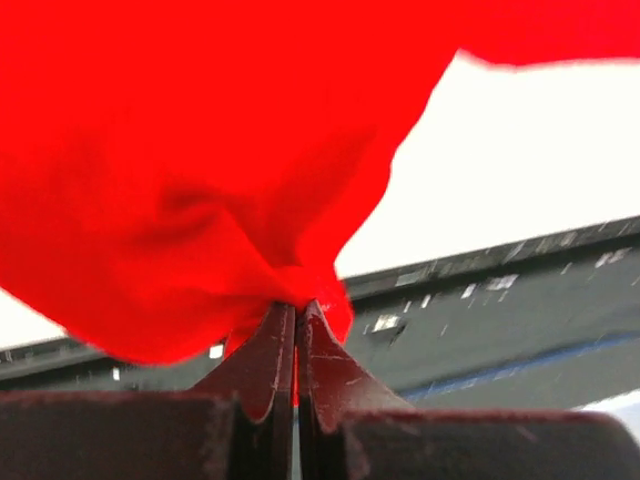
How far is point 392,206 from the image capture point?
0.209 metres

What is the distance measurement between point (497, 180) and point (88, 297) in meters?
0.177

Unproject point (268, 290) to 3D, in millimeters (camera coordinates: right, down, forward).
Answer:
(-15, 15, 142)

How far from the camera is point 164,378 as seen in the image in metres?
0.218

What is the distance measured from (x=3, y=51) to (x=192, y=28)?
5.4cm

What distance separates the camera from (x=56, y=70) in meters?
0.139

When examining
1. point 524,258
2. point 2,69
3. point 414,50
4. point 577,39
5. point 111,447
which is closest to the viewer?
point 111,447

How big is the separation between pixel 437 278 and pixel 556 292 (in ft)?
0.241

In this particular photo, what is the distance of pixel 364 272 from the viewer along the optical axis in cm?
22.3

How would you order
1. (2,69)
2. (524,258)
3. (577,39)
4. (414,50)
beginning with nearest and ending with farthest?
(2,69)
(414,50)
(577,39)
(524,258)

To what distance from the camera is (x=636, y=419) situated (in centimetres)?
35.6

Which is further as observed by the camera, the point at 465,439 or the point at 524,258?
the point at 524,258

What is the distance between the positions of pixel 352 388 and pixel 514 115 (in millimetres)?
164

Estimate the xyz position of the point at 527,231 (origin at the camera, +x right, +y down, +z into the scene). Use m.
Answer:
(0.101, -0.004, 0.239)

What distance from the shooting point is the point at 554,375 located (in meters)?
0.298

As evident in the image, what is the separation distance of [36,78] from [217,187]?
6.3 cm

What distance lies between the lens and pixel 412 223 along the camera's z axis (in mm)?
217

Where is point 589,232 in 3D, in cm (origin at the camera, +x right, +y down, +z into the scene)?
(13.8, -0.4, 25.2)

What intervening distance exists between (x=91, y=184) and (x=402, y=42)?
113 mm

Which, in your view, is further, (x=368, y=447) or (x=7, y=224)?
(x=7, y=224)

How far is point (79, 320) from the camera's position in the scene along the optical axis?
0.170 metres

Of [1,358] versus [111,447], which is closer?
[111,447]

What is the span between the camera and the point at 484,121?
7.92 inches
